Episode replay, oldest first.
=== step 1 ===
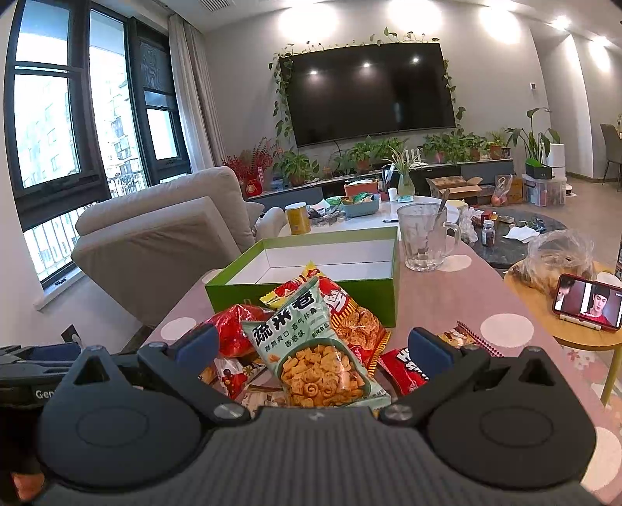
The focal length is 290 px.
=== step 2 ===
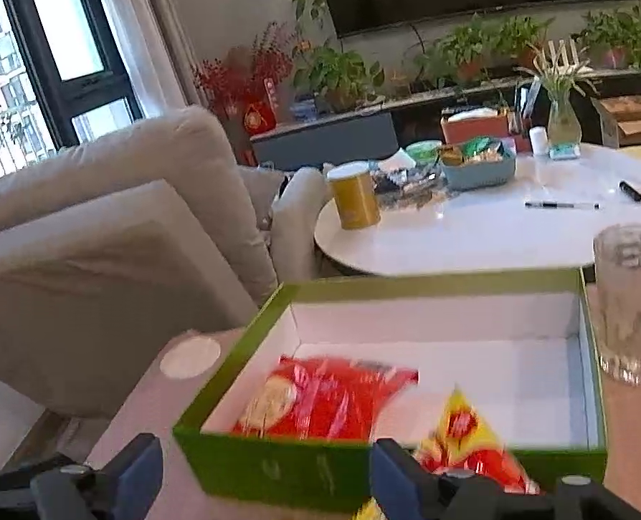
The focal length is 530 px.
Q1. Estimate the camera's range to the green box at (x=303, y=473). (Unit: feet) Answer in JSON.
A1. {"value_ft": 1}

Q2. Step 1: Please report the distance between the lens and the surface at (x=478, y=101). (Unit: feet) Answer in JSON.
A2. {"value_ft": 8}

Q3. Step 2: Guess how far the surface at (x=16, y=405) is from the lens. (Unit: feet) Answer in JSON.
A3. {"value_ft": 4}

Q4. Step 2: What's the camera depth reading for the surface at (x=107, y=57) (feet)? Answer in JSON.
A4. {"value_ft": 7}

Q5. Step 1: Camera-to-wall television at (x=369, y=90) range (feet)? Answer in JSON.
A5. {"value_ft": 8}

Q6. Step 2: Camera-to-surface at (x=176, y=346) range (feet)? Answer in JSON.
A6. {"value_ft": 2}

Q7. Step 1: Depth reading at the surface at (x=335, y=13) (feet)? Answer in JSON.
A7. {"value_ft": 7}

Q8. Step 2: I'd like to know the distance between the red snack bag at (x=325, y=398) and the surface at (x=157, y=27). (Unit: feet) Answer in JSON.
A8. {"value_ft": 8}

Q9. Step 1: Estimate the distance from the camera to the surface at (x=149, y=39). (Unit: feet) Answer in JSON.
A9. {"value_ft": 5}

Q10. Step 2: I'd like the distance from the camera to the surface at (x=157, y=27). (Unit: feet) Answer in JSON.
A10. {"value_ft": 7}

